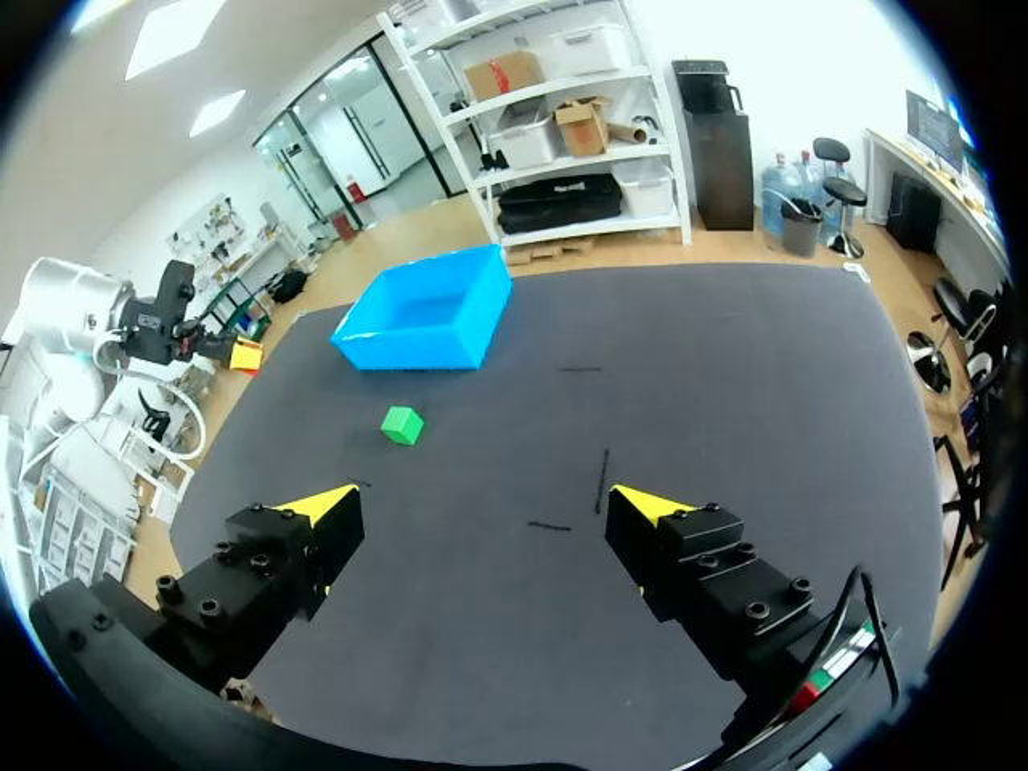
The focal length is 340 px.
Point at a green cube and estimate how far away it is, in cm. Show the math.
Position in the image: (402, 423)
Endpoints: (386, 415), (420, 434)
Size in the image = √((420 − 386)² + (434 − 415)²) = 39 px
Actual size ≈ 4.3 cm
Distance from the camera = focal length × actual size / size in the image = 340 × 4.3 / 39 = 37.5 cm
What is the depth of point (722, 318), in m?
0.312
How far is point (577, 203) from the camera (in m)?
1.655
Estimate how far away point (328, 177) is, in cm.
344.1
